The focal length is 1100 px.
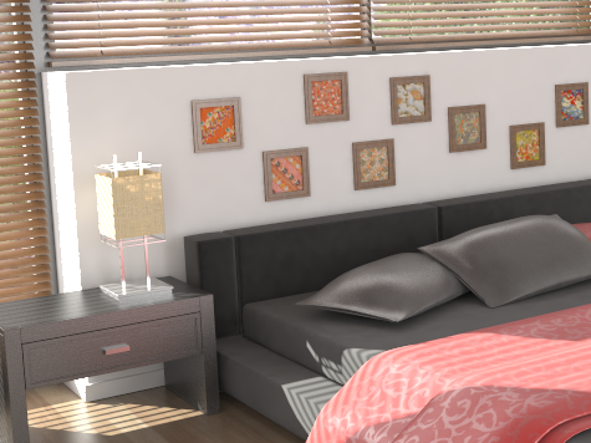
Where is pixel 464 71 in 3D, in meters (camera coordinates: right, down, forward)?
(0.74, -0.66, 4.78)

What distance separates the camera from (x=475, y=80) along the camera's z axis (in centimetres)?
481

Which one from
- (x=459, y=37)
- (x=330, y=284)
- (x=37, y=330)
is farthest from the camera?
(x=459, y=37)

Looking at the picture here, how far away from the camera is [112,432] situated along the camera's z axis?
12.5 ft

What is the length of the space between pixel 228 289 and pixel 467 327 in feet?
3.20

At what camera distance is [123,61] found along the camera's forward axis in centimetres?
434

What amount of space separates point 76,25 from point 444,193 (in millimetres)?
1701

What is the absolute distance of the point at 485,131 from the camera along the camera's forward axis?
4.86 metres

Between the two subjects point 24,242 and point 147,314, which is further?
point 24,242

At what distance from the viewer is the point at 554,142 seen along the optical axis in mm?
5064

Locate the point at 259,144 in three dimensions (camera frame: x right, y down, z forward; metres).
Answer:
(-0.14, -0.30, 4.36)

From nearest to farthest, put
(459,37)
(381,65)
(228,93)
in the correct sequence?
(228,93) → (381,65) → (459,37)

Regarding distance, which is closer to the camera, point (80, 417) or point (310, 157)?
point (80, 417)

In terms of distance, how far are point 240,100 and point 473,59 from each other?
44.6 inches

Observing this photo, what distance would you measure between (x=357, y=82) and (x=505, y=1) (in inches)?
45.6

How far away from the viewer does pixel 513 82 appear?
4910 millimetres

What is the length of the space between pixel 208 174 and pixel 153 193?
0.45 metres

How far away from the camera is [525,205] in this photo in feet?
15.7

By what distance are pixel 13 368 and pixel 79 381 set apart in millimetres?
646

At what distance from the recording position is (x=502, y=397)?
9.25 feet

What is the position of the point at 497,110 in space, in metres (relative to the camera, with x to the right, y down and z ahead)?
(0.90, -0.50, 4.88)

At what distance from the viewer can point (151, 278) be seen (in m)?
4.09

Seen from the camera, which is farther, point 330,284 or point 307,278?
point 307,278
